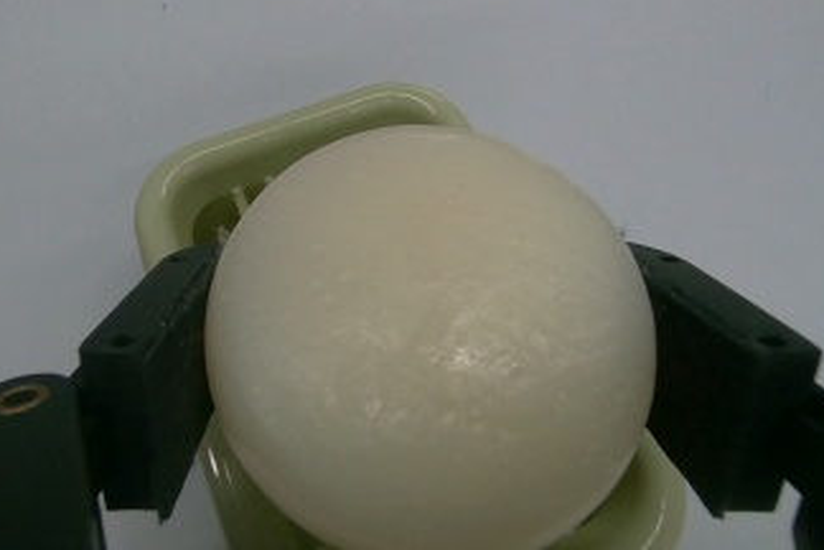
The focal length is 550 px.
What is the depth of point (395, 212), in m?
0.075
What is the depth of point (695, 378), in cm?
7.5
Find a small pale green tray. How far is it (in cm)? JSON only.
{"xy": [199, 189], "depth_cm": 13.4}
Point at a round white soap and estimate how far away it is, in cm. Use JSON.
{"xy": [433, 332], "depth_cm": 6.7}
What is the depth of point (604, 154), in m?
0.174
